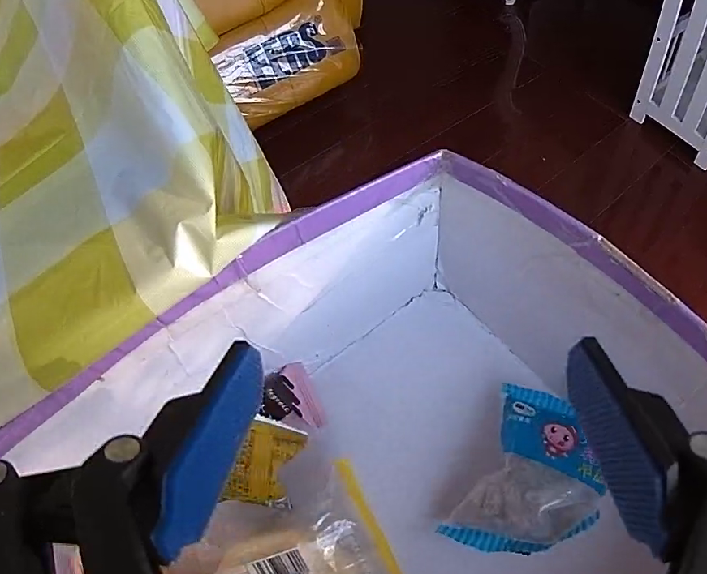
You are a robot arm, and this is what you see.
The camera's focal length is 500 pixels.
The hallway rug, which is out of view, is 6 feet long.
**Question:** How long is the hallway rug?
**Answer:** 6 feet

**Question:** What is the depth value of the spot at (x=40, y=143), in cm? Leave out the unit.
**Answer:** 21.1

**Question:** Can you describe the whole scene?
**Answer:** A gripper with two blue-padded fingers is reaching into a white box with a purple rim that holds several small packets. A yellow-green and white patterned cloth hangs on the left, and behind the box are a glossy yellow item, a dark floor and part of a white slatted object.

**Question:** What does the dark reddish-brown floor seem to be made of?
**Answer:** Polished wood planks

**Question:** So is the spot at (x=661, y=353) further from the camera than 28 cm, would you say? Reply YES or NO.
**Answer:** NO

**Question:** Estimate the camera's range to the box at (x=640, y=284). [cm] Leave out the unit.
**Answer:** 16.6

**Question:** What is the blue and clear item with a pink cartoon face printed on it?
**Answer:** It is a small plastic snack packet.

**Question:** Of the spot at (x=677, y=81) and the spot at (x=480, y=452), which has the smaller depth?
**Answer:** spot at (x=480, y=452)

